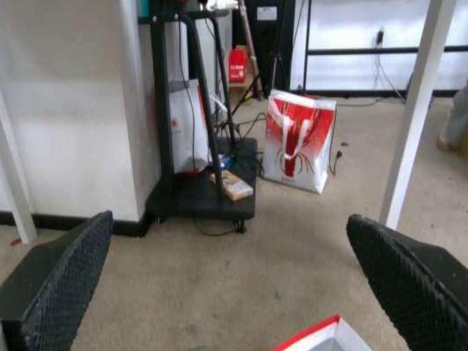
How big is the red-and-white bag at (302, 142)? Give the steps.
Real size ≈ 26.9 cm
Endpoints: (265, 138), (330, 145)
Size in the image = √((330 - 265)² + (145 - 138)²) = 65 px
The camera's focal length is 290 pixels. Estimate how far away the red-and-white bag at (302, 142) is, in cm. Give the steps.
Distance from the camera = focal length × real size / size in the image = 290 × 26.9 / 65 = 120.0 cm
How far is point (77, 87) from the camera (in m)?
0.88
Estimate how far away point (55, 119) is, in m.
0.93
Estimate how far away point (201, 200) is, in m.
1.07
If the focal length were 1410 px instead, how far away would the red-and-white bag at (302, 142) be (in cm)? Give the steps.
Distance from the camera = focal length × real size / size in the image = 1410 × 26.9 / 65 = 583.5 cm
